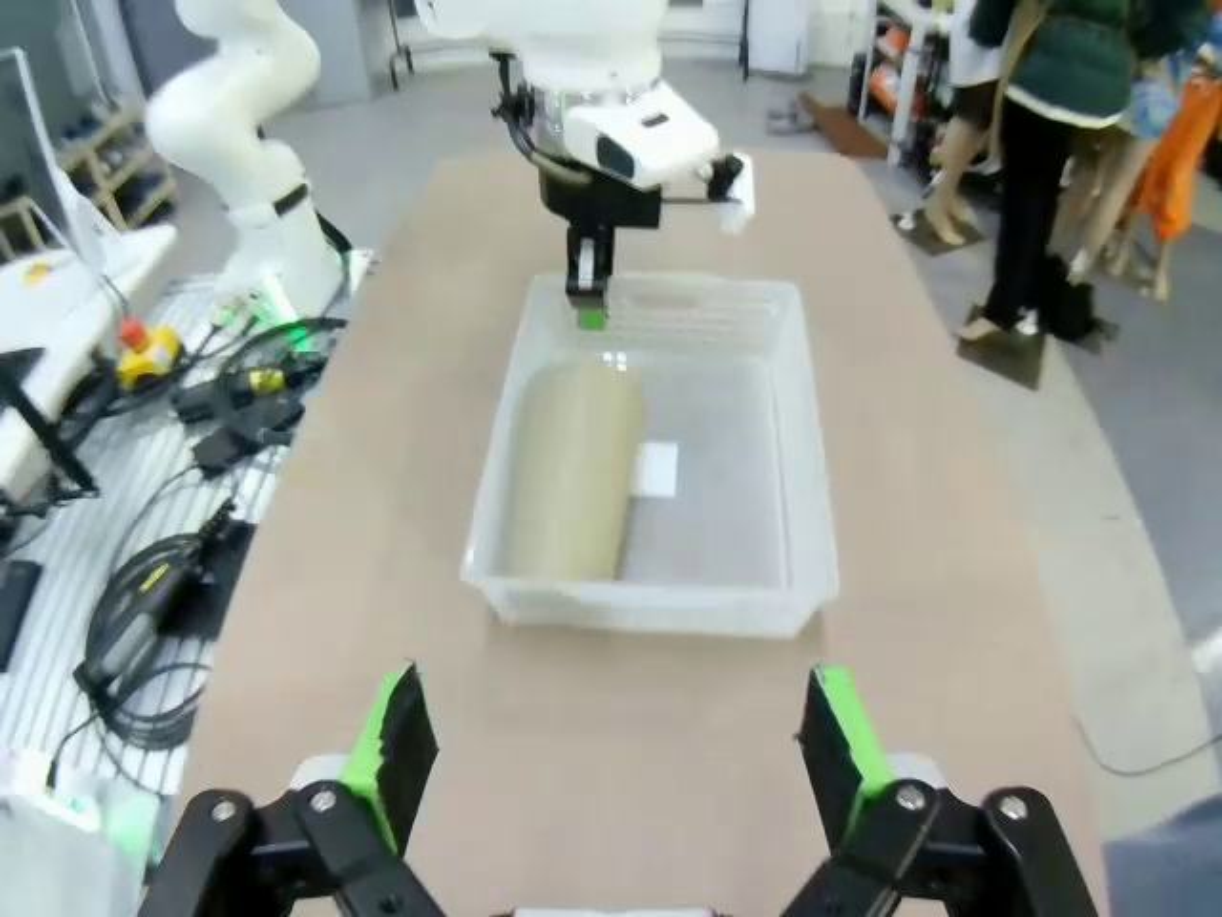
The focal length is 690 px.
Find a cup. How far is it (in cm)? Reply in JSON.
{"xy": [571, 470], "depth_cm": 41.7}
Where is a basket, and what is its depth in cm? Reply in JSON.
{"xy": [650, 595], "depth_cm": 37.5}
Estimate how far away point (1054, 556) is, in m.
1.450
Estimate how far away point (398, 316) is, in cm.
65.2
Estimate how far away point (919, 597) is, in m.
0.442
